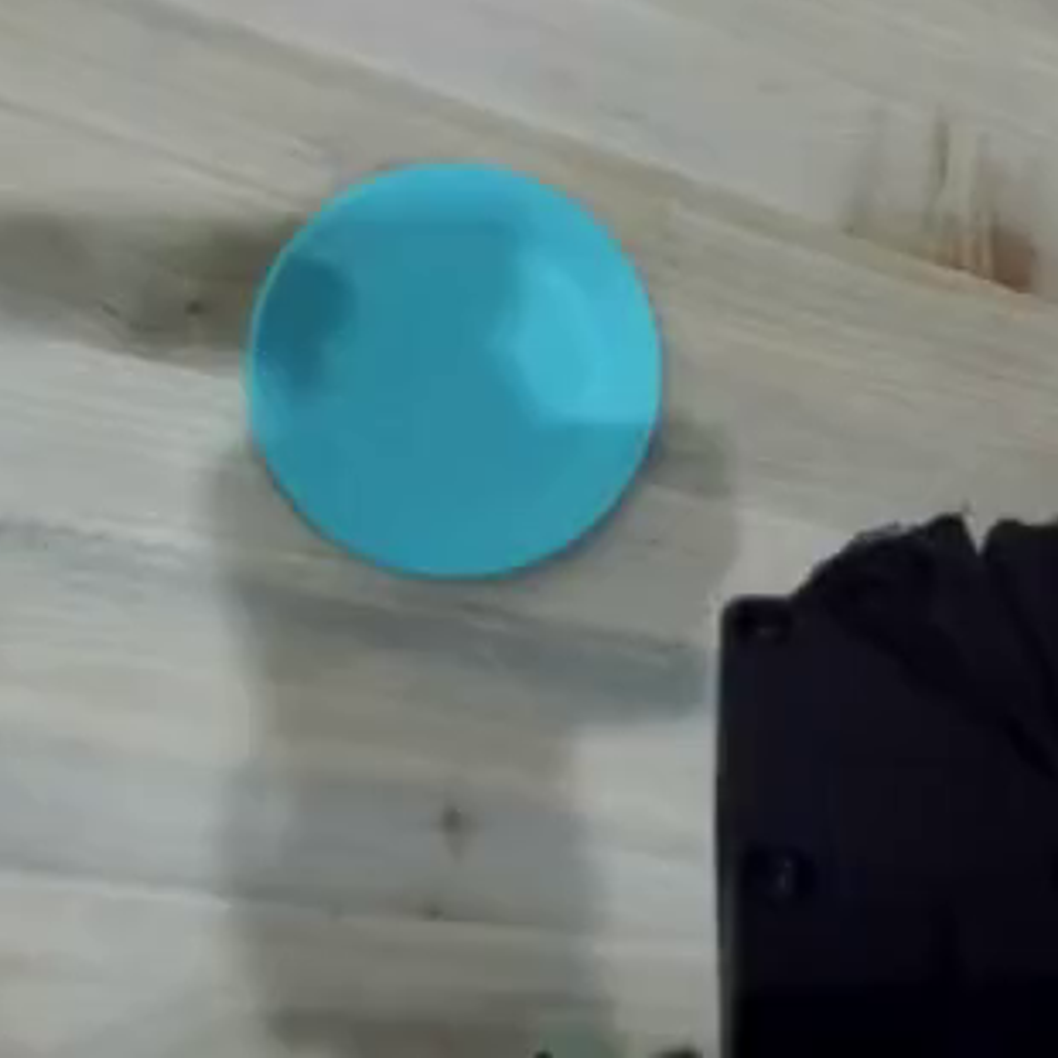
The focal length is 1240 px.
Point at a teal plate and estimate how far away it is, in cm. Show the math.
Pixel: (455, 360)
Edge pixels: (247, 370), (660, 370)
Size in pixels = 660 - 247 = 413 px
Actual size: about 11.4 cm
Distance = focal length * actual size / size in pixels = 1240 * 11.4 / 413 = 34.2 cm
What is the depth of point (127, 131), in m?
0.320
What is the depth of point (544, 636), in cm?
36.7
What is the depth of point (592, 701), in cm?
37.4
